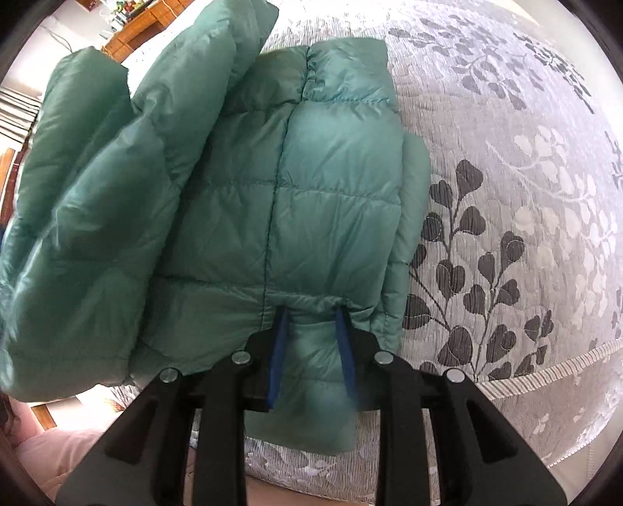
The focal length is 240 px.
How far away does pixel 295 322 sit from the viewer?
113mm

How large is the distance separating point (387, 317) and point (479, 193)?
0.392 ft

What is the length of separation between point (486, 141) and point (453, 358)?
0.572ft

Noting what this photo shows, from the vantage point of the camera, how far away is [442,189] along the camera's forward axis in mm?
150

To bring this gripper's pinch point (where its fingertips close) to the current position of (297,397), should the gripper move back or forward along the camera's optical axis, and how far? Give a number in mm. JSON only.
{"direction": "back", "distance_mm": 26}

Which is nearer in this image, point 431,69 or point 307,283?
point 307,283

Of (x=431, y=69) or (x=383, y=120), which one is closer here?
(x=383, y=120)

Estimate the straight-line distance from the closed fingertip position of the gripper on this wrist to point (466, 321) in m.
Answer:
0.106

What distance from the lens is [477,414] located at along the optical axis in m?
0.046

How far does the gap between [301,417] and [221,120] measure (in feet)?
0.562

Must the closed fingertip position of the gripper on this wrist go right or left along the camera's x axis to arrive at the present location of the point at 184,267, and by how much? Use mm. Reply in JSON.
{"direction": "left", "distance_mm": 71}

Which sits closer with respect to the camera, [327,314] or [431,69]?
[327,314]

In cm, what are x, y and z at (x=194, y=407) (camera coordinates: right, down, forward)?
(-3.9, 5.0, 6.0)

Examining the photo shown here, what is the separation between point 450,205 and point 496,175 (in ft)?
0.185

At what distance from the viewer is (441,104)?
15.6cm

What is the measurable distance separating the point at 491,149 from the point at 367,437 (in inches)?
9.71

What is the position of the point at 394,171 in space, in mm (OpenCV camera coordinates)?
(39, -39, 103)

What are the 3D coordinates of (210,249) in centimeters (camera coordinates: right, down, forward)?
(-5.2, -0.3, 11.6)

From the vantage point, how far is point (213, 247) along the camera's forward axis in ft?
0.380

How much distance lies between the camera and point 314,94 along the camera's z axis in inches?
4.56

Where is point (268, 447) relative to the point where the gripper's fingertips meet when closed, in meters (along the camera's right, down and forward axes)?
(-0.036, 0.122, 0.019)

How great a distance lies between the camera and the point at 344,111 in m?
0.109

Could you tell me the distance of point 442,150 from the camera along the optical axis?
0.498 feet

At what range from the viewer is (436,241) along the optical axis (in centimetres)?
14.8

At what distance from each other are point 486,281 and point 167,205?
0.203 meters
